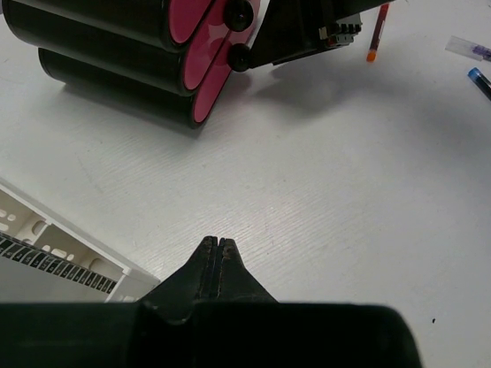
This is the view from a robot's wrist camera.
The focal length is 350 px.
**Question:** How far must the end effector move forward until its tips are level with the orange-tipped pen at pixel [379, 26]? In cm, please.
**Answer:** Approx. 37 centimetres.

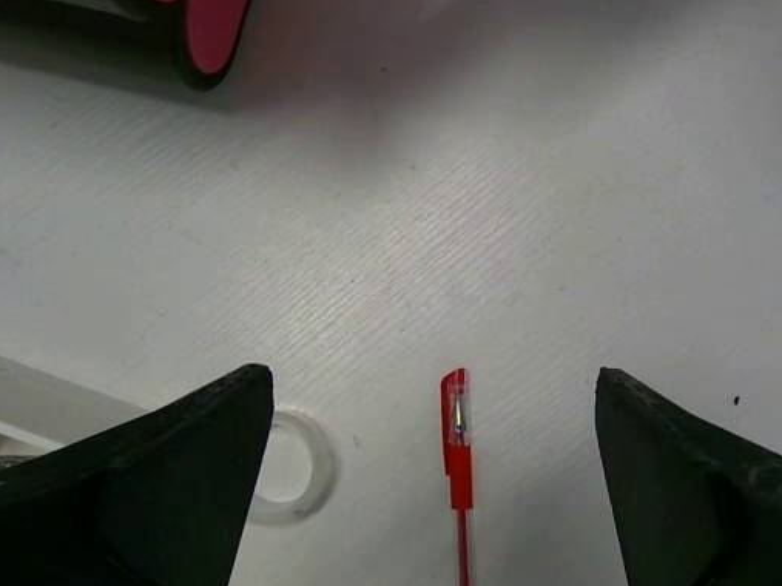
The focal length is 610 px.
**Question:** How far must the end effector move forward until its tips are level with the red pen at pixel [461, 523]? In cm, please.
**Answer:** Approx. 2 centimetres.

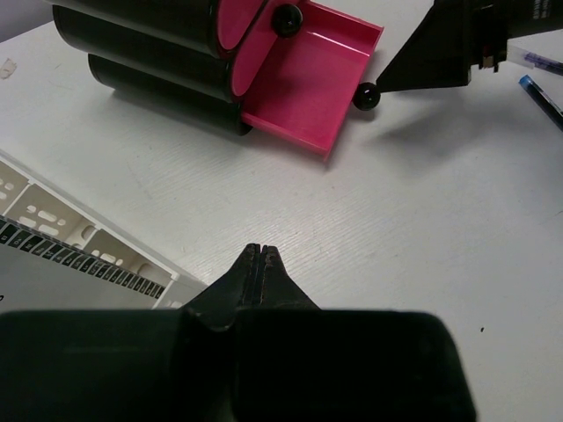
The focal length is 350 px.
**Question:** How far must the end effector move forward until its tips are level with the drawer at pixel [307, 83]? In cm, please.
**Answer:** Approx. 30 centimetres.

